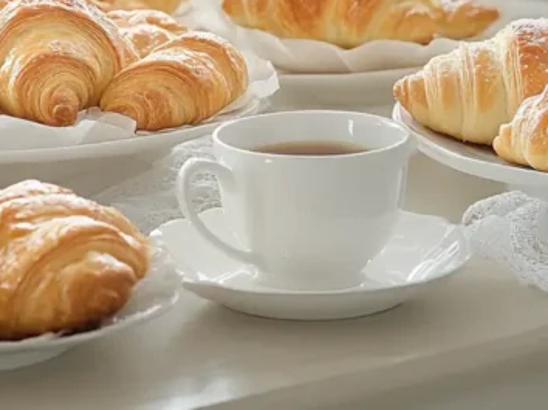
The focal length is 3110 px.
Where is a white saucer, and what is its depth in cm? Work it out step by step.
Position in the image: (372, 296)
Endpoints: (183, 274), (468, 259)
Apparent size = sqrt((468 - 183)^2 + (274 - 259)^2) = 285 px
Actual size ≈ 14.2 cm
Depth = focal length * actual size / apparent size = 3110 * 14.2 / 285 = 155.0 cm
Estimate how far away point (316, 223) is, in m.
1.502
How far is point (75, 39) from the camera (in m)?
1.700
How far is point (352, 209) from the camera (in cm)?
150.0
